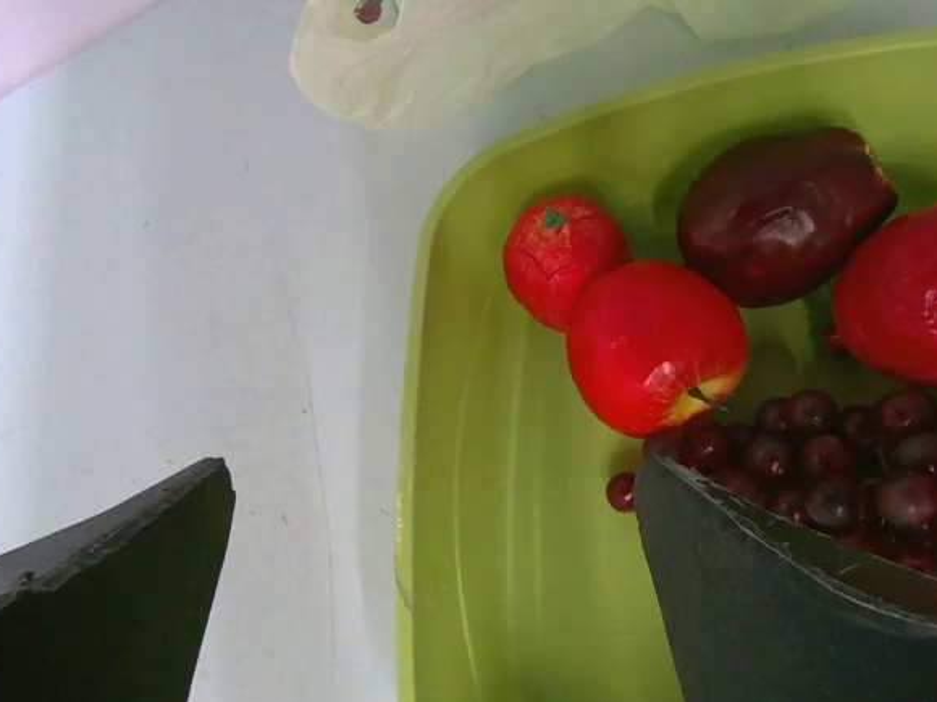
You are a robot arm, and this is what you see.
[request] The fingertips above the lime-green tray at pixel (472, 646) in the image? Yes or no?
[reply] yes
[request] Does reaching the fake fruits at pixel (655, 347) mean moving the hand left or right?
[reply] right
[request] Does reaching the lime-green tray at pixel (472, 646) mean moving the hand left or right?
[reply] right
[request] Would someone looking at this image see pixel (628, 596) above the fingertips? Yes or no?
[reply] no
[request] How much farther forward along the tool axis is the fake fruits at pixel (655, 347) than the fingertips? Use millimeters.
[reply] 121 millimeters
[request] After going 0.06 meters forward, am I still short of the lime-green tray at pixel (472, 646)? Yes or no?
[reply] no
